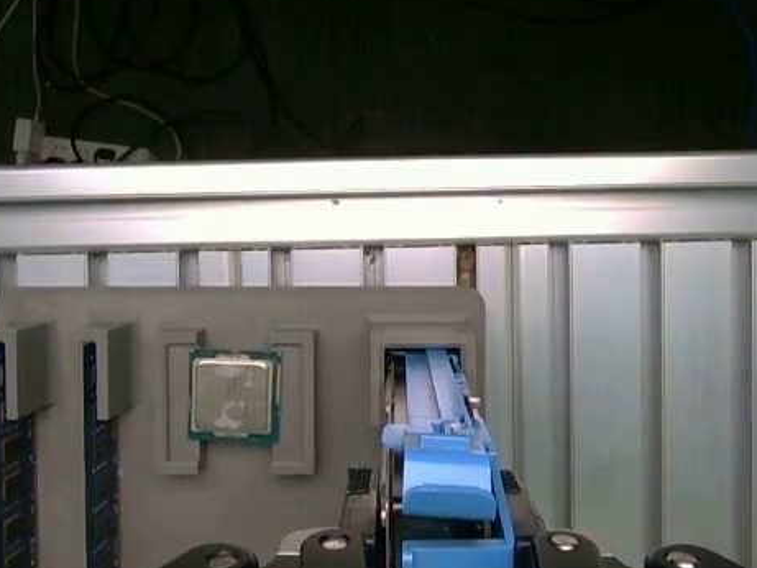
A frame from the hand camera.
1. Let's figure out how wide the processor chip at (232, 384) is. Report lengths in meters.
0.035 metres
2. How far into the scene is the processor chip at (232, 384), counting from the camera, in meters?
0.263 metres
